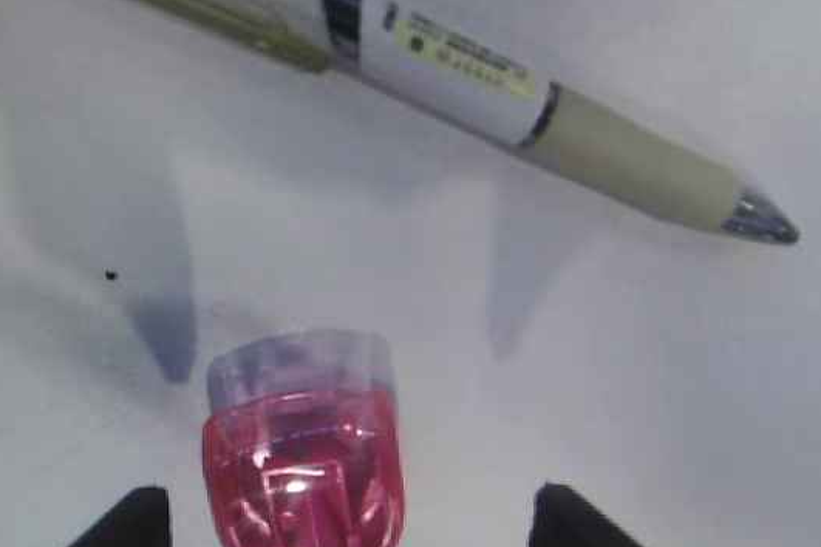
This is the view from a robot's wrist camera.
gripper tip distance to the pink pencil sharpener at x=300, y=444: 2.4 centimetres
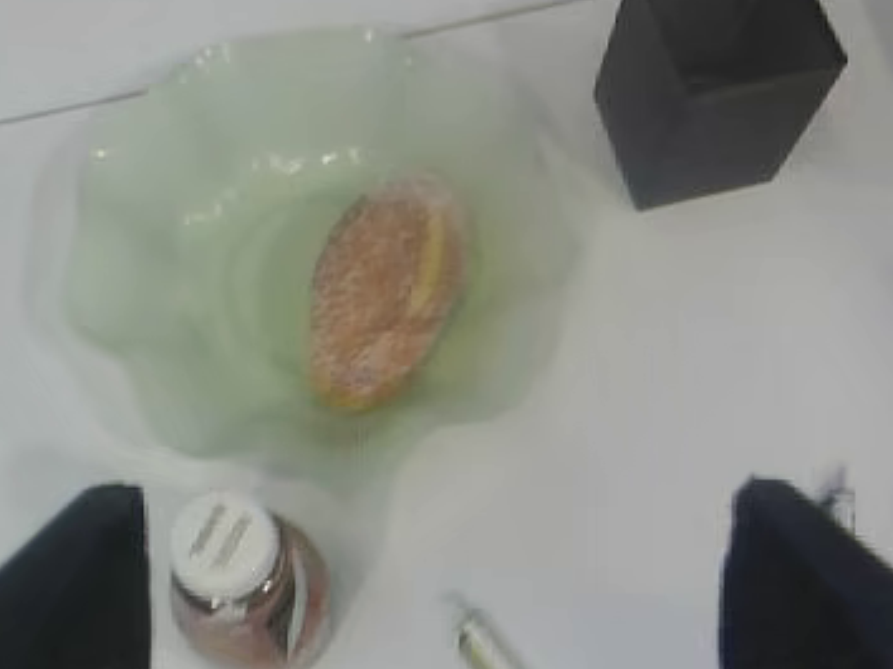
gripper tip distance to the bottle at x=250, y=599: 28.1 centimetres
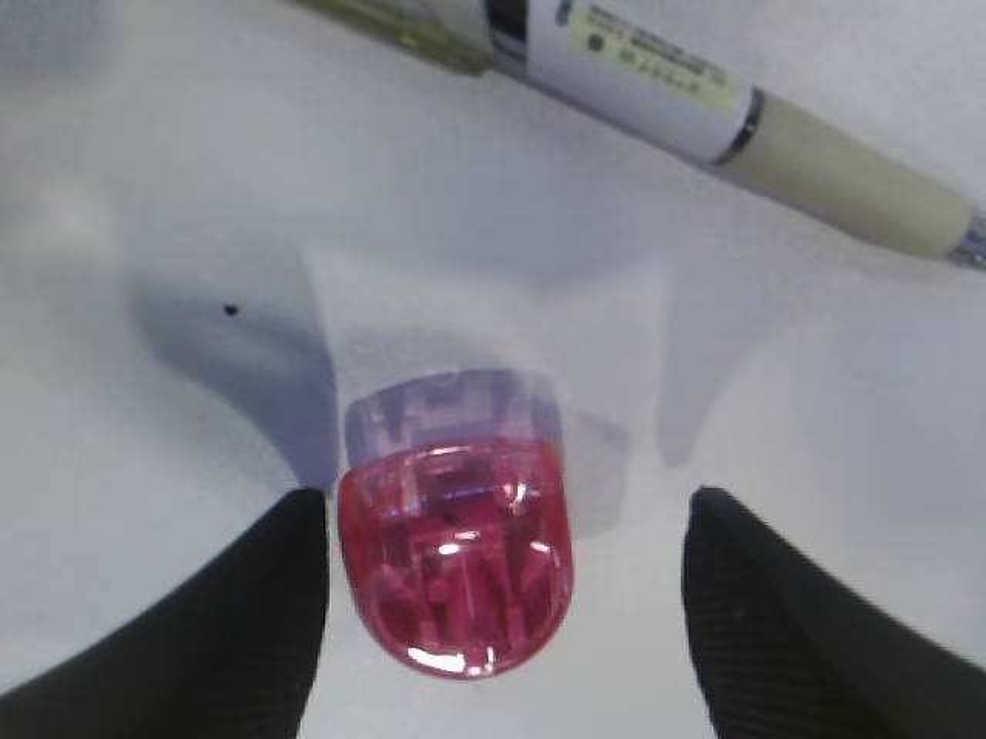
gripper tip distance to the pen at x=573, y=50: 7.4 centimetres
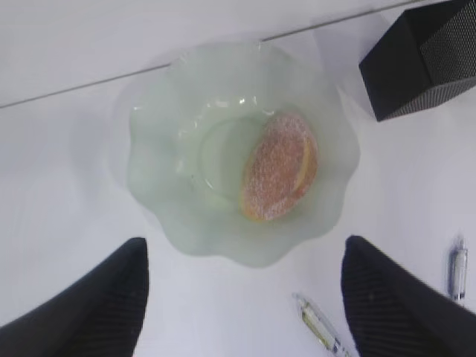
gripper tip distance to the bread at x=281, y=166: 21.7 centimetres
